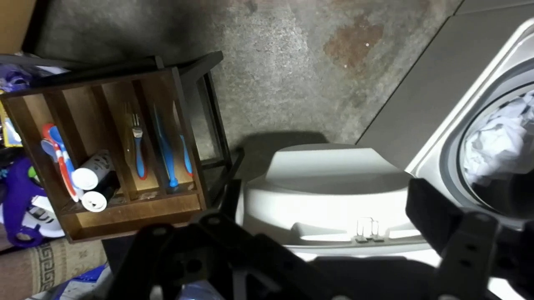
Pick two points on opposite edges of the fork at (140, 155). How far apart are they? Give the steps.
Real size ≈ 12.9 cm
Edge pixels: (135, 114), (143, 179)
Size in pixels = √((143 − 135)² + (179 − 114)²) = 65 px
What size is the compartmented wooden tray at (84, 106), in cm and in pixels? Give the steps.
Real size ≈ 29.7 cm
Edge pixels: (35, 169), (194, 142)
Size in pixels = √((194 − 35)² + (169 − 142)²) = 161 px
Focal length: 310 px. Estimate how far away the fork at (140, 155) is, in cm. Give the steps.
Distance = focal length × real size / size in pixels = 310 × 12.9 / 65 = 61.5 cm
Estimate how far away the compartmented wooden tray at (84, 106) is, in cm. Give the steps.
Distance = focal length × real size / size in pixels = 310 × 29.7 / 161 = 57.2 cm
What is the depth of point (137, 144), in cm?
58.1
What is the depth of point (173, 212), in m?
0.62
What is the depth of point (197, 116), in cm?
117.0
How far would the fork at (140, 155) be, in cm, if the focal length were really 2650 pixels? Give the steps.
Distance = focal length × real size / size in pixels = 2650 × 12.9 / 65 = 525.9 cm
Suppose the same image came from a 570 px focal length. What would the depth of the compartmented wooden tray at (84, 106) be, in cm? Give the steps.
Distance = focal length × real size / size in pixels = 570 × 29.7 / 161 = 105.1 cm
